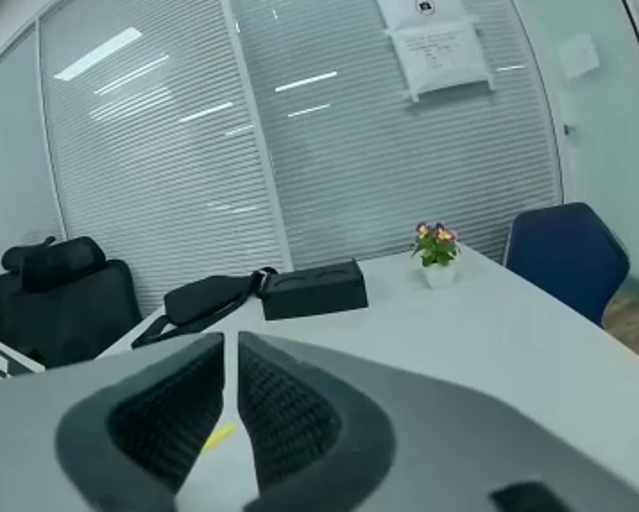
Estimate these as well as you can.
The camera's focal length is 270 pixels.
Locate a posted notice and estimate the distance from the camera (m). Answer "n/a" if you can't see it.
(x=434, y=38), 0.728 m

Taking 1.6 m as the threshold, is point (x=400, y=61) beyond it from the camera? Yes or no?
no

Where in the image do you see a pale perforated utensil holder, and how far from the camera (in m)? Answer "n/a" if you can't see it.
n/a

